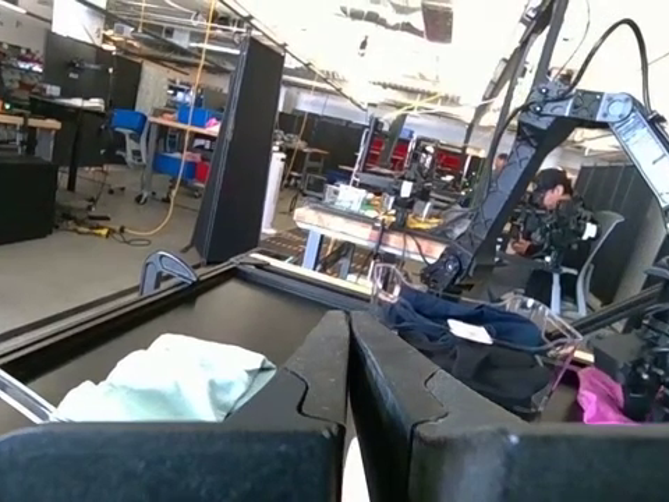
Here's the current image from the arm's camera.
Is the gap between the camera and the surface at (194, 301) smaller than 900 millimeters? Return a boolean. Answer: true
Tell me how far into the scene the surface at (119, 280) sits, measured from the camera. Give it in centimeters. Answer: 329.1 centimeters
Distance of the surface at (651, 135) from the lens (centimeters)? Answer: 54.0 centimeters
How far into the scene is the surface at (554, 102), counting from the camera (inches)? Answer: 24.3 inches
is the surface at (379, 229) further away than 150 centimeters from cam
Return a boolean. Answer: true
